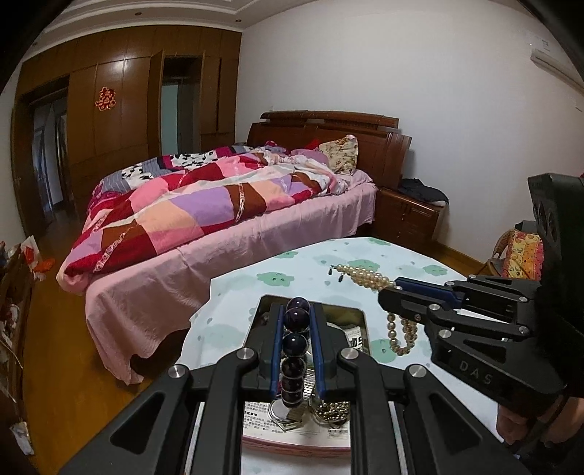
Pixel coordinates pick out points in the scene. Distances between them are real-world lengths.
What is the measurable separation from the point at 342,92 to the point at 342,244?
6.952 feet

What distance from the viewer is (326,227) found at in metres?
1.300

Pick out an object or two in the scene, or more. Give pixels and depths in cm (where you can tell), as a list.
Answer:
- dark purple bead bracelet (295, 353)
- open jewelry tin (361, 317): 30.2 cm

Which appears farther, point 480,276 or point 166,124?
point 166,124

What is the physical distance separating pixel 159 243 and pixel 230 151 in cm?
174.3

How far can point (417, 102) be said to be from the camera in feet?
4.654

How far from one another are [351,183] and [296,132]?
105.7cm

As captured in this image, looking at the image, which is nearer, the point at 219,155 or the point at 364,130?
the point at 364,130

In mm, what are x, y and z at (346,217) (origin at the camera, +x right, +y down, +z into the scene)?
(339, -223, 1442)

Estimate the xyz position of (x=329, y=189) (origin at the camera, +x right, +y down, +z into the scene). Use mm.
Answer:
(221, -398, 1397)

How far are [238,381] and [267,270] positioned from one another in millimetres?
367

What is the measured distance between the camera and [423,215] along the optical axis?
4.750 ft

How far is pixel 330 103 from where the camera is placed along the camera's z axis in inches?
78.91

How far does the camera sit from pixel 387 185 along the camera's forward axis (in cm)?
169.8

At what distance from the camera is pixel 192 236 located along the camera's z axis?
79.4 centimetres

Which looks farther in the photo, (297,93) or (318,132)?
(297,93)

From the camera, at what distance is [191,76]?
235.8 centimetres

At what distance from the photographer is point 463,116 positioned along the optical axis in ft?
3.916
